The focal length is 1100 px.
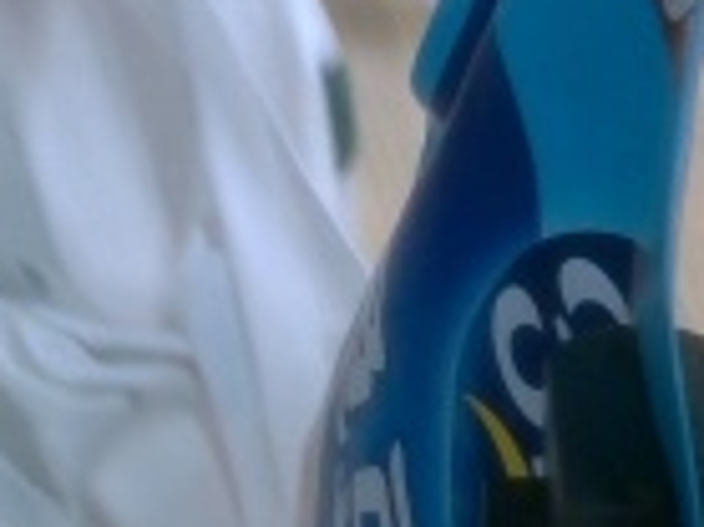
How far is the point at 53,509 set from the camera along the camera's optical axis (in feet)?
1.254

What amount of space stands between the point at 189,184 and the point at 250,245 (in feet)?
0.190

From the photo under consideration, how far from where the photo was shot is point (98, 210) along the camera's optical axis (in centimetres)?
42.6

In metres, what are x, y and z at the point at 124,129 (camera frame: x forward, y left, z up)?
(0.435, 0.082, 0.049)

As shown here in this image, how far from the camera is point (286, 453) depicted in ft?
1.249

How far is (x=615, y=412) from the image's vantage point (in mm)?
90

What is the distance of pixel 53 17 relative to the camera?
439 millimetres

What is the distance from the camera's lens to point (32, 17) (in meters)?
0.439

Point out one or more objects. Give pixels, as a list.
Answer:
- pouch (524,210)

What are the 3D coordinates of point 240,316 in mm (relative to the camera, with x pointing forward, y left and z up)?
(382, 36, -18)

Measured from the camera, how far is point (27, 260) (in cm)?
41.4

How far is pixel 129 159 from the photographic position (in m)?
0.433
